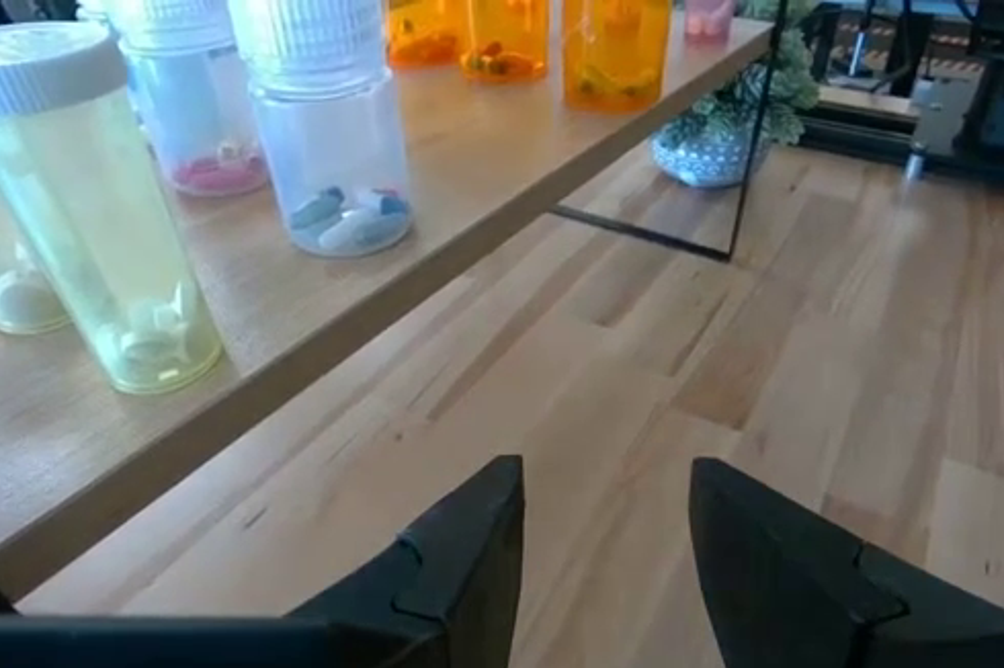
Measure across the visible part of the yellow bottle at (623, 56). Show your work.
Physical size ≈ 3.8 cm
Edges: (564, 56), (664, 56)
Apparent size = 664 - 564 = 100 px
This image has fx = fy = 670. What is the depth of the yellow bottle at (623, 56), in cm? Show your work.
Distance = focal length * physical size / apparent size = 670 * 3.8 / 100 = 25.5 cm
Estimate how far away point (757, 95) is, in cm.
44.8
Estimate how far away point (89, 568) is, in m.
0.269
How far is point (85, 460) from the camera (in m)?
0.118
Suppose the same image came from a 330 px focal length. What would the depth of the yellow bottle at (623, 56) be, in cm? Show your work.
Distance = focal length * physical size / apparent size = 330 * 3.8 / 100 = 12.5 cm
